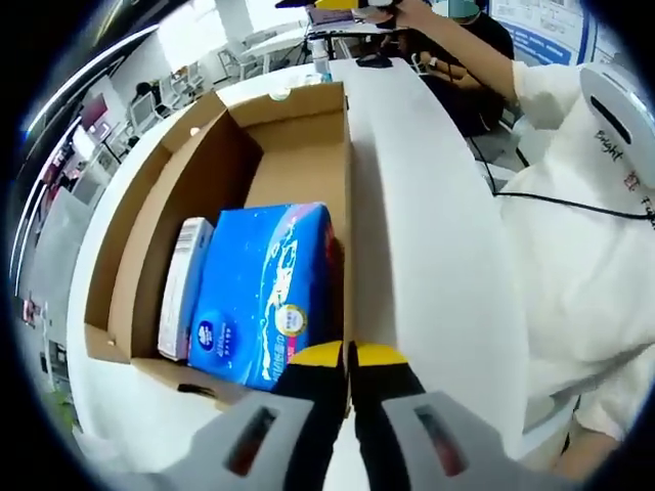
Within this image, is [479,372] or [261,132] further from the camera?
[261,132]

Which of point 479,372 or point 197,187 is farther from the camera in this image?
point 197,187

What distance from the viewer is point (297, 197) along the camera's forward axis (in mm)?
230

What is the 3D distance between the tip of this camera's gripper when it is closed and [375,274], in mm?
64

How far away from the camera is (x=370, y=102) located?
0.312 meters

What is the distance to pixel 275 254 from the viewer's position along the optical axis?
13.8 centimetres

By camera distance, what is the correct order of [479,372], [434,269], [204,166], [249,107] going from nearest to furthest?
[479,372]
[434,269]
[204,166]
[249,107]

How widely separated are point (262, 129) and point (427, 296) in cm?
27.1

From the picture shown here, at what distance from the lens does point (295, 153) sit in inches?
10.34

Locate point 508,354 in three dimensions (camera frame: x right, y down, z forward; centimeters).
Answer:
(12.8, 8.2, 11.2)

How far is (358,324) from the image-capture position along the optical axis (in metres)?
0.156

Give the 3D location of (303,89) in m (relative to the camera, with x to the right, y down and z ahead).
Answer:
(-0.042, -0.187, 0.204)

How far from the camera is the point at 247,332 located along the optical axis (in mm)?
116

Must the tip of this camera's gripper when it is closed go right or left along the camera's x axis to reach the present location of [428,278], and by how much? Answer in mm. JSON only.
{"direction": "right", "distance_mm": 72}

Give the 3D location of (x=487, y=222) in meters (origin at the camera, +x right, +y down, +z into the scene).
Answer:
(0.138, -0.023, 0.166)

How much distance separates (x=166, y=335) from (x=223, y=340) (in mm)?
57

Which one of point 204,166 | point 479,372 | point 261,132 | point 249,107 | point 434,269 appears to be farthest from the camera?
point 261,132

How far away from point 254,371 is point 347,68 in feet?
2.271

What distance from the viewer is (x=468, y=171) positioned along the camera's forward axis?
0.198 metres

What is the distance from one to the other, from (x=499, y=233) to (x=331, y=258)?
154 mm

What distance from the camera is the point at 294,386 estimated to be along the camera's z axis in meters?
0.065

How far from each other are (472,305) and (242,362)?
166 mm

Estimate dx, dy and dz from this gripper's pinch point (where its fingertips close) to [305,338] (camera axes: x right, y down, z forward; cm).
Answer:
(-1.6, 0.0, -1.1)

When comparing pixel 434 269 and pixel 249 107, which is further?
pixel 249 107

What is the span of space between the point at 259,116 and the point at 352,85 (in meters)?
0.271

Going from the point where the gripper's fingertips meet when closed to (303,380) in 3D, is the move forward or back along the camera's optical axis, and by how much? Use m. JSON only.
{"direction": "back", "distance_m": 0.055}

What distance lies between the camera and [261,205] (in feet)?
0.769
